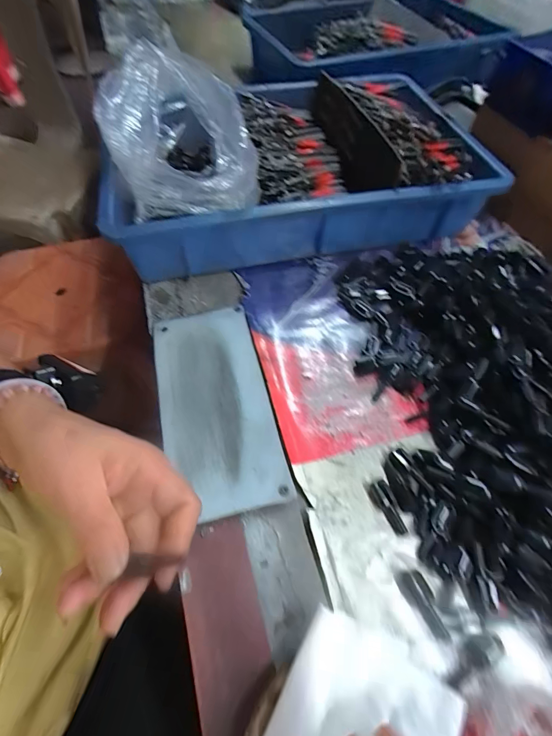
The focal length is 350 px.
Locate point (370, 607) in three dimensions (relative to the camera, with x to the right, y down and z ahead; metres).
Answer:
(0.064, 0.162, 0.237)

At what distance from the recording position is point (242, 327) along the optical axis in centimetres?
35.8

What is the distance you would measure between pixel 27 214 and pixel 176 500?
942mm

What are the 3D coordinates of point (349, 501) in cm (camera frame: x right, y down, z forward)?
(5.8, 10.5, 27.7)

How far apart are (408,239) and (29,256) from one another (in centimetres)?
71.4

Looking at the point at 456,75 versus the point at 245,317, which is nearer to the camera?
the point at 245,317

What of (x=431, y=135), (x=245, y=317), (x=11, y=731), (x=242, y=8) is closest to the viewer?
(x=11, y=731)

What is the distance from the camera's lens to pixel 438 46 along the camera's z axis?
1.987ft

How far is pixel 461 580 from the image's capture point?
0.798 feet

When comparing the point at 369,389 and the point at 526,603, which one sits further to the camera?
the point at 369,389

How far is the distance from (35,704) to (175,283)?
36.7 centimetres

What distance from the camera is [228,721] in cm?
20.9

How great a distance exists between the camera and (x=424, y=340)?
345mm

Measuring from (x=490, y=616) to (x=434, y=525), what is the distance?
61mm

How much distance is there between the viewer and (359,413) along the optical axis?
1.037 ft

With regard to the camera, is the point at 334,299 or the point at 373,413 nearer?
the point at 373,413

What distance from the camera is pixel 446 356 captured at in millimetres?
326

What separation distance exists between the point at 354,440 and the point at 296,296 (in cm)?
17.3

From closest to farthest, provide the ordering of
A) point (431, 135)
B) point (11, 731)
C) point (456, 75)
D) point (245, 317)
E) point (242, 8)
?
point (11, 731) → point (245, 317) → point (431, 135) → point (456, 75) → point (242, 8)

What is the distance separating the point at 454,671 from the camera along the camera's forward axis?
22.0 centimetres

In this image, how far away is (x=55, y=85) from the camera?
103.8 cm

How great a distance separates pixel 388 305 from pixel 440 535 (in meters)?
0.23

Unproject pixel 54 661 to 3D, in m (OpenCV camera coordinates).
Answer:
(-0.164, 0.217, 0.259)
